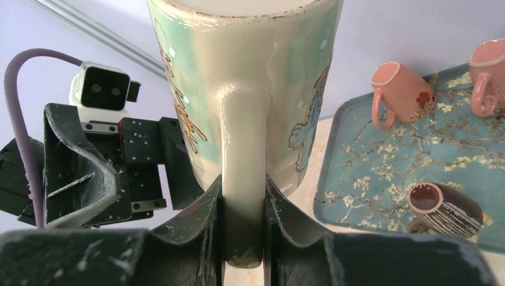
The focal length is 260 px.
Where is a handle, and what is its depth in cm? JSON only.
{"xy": [489, 100], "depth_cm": 36.2}
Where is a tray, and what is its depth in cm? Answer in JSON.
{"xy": [444, 149], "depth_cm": 41.5}
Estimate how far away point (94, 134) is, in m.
0.24
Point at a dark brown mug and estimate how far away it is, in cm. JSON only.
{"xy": [448, 211], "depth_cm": 31.2}
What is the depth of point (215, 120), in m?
0.12
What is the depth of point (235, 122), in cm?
10.4
